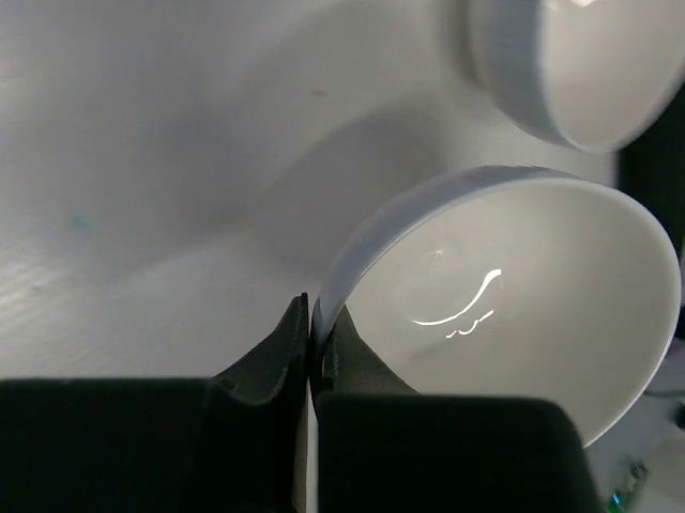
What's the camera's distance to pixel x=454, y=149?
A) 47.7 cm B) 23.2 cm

B) 23.2 cm

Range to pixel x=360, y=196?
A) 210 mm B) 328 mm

A) 210 mm

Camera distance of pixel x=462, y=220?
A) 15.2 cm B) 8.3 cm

A) 15.2 cm

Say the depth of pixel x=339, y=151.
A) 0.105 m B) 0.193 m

B) 0.193 m

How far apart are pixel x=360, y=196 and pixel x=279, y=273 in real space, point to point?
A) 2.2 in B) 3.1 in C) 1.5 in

A) 2.2 in

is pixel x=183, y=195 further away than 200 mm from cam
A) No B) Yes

A) No

